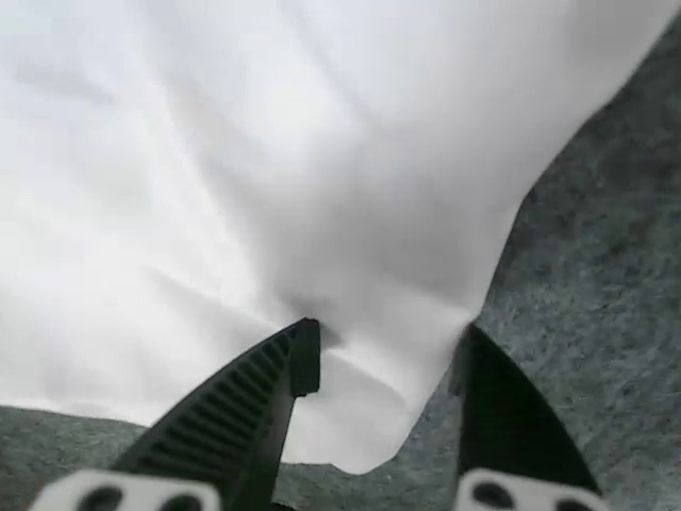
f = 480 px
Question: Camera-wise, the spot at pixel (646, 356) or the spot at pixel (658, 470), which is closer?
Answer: the spot at pixel (646, 356)

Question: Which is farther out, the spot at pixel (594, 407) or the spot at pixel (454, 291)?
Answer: the spot at pixel (594, 407)

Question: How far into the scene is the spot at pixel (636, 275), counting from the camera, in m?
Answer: about 0.131 m

